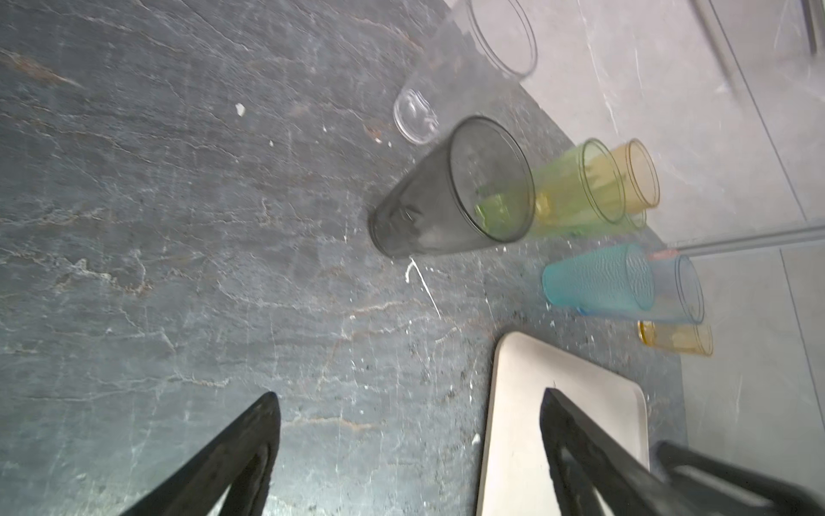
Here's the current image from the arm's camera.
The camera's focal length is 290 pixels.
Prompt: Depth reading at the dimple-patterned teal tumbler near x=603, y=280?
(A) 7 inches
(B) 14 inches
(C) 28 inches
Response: B

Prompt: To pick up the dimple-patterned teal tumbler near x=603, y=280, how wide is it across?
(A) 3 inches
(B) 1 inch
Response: A

